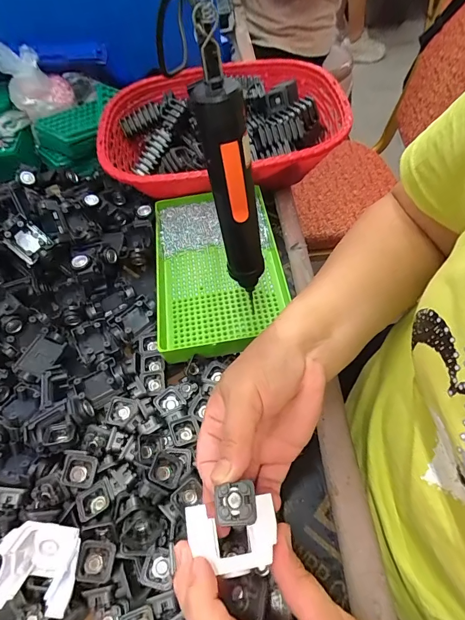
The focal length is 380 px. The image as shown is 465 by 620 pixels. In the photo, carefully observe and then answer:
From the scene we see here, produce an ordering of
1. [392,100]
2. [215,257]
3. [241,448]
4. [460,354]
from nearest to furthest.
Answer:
1. [460,354]
2. [241,448]
3. [215,257]
4. [392,100]

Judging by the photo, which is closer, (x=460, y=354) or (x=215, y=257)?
(x=460, y=354)

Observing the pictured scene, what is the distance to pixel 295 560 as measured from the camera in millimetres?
234

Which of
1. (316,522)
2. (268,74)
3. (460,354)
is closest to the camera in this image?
(460,354)

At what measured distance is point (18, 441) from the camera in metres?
0.363

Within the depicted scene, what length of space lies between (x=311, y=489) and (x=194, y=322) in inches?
8.34

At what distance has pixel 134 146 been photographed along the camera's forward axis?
0.588 meters

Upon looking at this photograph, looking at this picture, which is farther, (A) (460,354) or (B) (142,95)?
(B) (142,95)

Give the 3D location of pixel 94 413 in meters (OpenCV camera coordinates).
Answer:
(-0.143, 0.107, 0.390)

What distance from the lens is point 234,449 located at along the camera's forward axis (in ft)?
0.824

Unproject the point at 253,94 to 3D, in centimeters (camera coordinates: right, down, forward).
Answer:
(3.1, -31.5, 54.9)

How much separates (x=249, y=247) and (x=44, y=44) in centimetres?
56.1

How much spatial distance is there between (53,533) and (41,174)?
1.661 feet

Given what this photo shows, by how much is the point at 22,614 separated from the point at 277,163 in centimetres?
50.9

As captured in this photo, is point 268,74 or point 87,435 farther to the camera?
point 268,74

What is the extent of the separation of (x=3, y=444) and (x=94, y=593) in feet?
0.527

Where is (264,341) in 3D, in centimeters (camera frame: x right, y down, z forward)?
(2.4, 2.4, 28.3)

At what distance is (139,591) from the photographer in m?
0.300

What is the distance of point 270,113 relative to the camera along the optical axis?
1.800 feet

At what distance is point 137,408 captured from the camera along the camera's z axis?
0.370 metres

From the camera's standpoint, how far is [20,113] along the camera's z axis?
62.6cm

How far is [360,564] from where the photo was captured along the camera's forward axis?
0.295 m

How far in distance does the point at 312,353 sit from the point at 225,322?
0.160 m
